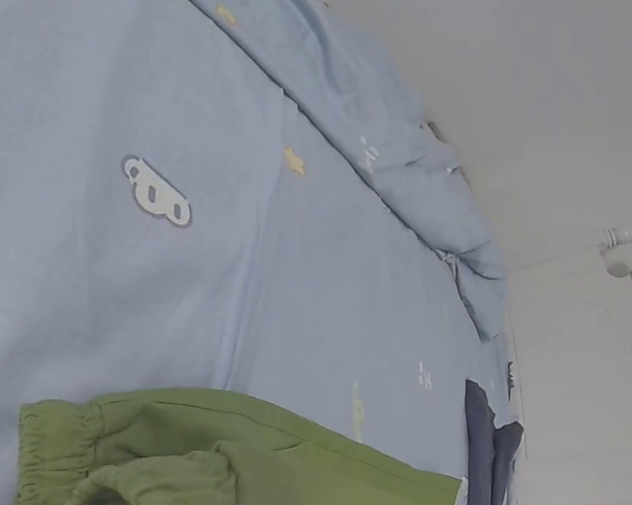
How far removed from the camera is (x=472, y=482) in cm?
57.3

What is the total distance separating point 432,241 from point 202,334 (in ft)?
1.92

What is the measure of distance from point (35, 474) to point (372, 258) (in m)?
0.41

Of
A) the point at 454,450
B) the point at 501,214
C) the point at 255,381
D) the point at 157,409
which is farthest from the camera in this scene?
the point at 501,214

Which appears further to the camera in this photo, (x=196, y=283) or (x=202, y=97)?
(x=202, y=97)

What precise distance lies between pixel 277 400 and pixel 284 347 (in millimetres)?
40

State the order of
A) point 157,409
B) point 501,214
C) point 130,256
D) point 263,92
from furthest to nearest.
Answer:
1. point 501,214
2. point 263,92
3. point 130,256
4. point 157,409

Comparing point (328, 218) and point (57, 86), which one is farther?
point (328, 218)

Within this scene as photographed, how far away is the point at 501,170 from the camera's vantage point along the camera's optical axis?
175.3cm

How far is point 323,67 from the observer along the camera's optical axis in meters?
0.51

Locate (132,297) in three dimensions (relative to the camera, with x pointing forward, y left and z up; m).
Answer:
(0.177, 0.088, -0.019)

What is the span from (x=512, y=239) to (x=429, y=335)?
108.7cm

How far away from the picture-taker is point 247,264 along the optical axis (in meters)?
0.27

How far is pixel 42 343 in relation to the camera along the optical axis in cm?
12.8

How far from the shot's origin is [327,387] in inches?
11.72

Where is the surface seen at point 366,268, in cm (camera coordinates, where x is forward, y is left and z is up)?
(44.6, -5.4, -1.6)

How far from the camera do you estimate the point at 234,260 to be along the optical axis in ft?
0.84

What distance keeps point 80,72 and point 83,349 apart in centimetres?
17.6

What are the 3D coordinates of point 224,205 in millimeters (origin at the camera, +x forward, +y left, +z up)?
(272, 61, 33)

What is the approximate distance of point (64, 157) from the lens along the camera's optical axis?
0.18 meters

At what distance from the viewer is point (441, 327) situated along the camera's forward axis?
0.65 meters

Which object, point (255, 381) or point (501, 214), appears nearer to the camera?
point (255, 381)

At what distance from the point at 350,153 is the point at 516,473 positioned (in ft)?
3.00
